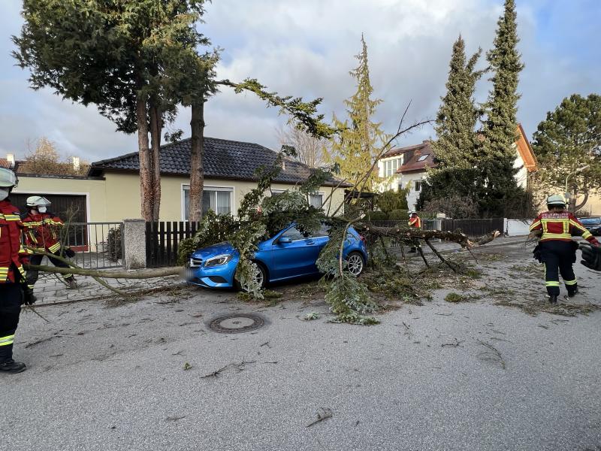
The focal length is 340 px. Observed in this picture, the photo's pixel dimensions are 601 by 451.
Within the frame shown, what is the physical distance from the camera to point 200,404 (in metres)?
2.80

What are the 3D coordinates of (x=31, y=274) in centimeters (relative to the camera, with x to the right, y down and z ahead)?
(-432, 79, 545)

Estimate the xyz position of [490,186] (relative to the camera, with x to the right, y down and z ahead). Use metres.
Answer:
(13.97, -2.84, 24.94)

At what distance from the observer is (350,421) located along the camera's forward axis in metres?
2.56

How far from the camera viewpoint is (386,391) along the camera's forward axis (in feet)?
9.80

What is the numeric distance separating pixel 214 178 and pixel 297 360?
12768mm

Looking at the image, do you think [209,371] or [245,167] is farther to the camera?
[245,167]

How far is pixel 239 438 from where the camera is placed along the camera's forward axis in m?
2.38

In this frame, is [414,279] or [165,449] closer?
[165,449]

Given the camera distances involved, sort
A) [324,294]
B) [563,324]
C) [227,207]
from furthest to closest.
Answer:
[227,207] → [324,294] → [563,324]

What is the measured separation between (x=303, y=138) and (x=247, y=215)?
2570 cm

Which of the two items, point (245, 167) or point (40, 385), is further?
point (245, 167)

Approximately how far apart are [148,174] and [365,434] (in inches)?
400

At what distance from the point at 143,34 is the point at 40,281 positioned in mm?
6635

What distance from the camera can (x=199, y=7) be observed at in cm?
980

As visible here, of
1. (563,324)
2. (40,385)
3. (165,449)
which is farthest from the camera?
(563,324)

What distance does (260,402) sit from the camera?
2.83 m

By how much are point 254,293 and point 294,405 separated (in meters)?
3.30

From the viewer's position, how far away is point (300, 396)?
9.57 ft

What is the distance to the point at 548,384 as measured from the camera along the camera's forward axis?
311cm

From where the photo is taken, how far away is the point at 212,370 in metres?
3.39

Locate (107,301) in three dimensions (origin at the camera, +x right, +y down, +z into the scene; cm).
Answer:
(-357, 139, 628)

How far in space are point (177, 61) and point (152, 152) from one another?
3.32 metres
